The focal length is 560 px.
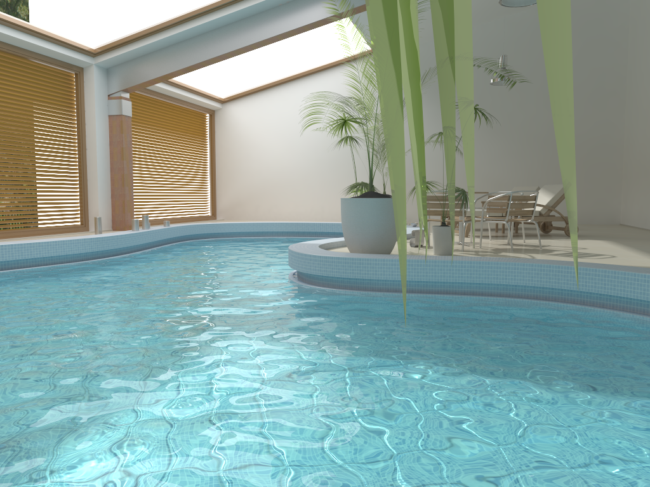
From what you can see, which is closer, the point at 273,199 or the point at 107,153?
the point at 107,153

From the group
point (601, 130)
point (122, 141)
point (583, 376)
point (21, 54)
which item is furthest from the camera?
point (601, 130)

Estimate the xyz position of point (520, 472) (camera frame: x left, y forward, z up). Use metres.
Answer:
(-0.65, 1.89, -0.77)

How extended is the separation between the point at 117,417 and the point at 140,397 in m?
0.23

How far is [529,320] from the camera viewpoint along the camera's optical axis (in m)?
4.19

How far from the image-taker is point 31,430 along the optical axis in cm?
223

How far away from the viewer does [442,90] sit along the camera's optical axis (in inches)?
8.4

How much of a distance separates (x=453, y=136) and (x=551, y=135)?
563 inches

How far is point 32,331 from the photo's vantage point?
3862 millimetres

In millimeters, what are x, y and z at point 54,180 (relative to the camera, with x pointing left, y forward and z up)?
(4824, 10031, 1126)

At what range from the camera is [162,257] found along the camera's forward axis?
333 inches

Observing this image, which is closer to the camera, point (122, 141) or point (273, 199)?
point (122, 141)

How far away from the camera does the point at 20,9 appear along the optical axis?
19.9 meters

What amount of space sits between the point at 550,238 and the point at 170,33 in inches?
286

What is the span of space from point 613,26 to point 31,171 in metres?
12.5

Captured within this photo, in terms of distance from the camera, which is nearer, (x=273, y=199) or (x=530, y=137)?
(x=530, y=137)

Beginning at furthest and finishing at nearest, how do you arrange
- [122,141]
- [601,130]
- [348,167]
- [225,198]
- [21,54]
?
1. [225,198]
2. [348,167]
3. [601,130]
4. [122,141]
5. [21,54]

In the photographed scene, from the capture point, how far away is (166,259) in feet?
27.2

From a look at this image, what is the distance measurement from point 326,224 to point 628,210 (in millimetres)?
6641

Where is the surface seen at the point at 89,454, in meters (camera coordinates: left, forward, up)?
(0.85, 2.02, -0.76)

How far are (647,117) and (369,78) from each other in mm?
8058

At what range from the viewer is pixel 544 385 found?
2.75m

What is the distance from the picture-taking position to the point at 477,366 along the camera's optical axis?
3068mm
